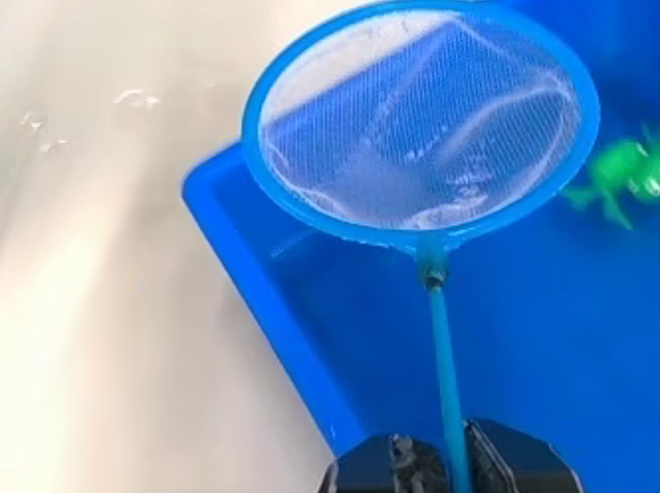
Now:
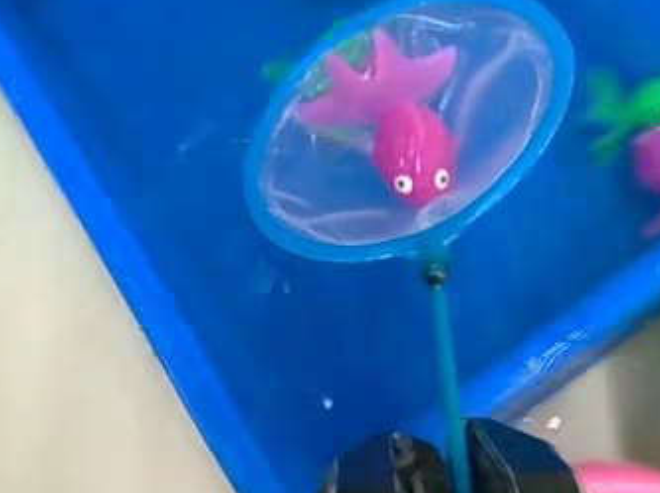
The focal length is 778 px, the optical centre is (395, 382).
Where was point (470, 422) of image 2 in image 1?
on the gripper
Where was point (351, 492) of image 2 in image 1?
on the gripper
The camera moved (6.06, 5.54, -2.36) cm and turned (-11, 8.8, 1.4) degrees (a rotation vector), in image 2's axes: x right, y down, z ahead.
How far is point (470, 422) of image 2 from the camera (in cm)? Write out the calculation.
Match in image 1: it moves with the camera, so can't triangulate
Depth by eye ≈ 9.1 cm
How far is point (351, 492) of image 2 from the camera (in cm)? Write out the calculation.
Match in image 1: it moves with the camera, so can't triangulate
Depth by eye ≈ 7.4 cm
